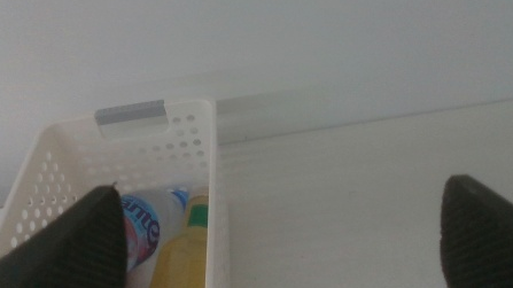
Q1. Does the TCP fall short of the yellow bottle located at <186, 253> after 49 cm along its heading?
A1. no

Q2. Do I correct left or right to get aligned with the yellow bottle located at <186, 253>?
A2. left

